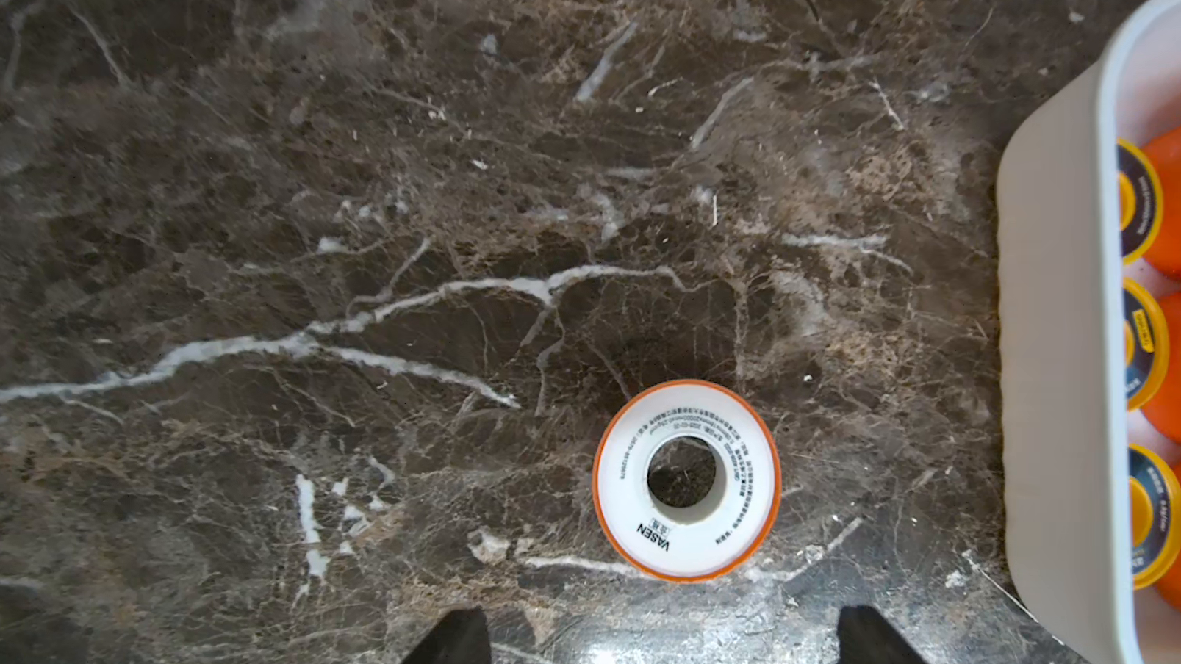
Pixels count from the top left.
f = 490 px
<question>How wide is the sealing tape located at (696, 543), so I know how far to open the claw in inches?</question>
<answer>2.8</answer>
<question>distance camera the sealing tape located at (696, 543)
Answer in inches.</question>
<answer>7.4</answer>
